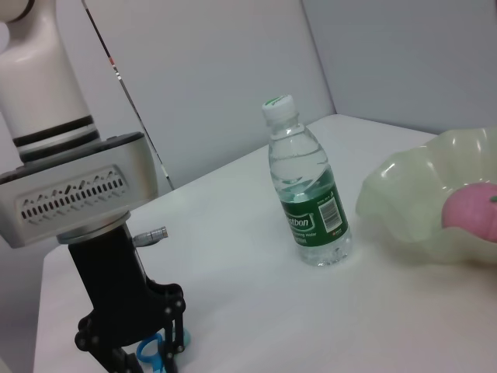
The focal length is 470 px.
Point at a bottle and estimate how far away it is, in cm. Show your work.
Pixel: (307, 187)
Opposite edges: (275, 99), (332, 263)
Span in the image = sqrt((332 - 275)^2 + (263 - 99)^2) = 174 px
Physical span: about 18.1 cm
Depth = focal length * physical span / span in the image = 470 * 18.1 / 174 = 48.9 cm
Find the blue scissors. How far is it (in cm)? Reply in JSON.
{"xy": [156, 357], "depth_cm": 45.1}
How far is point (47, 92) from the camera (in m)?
0.322
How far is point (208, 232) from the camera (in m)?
0.661
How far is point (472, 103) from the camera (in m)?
0.606
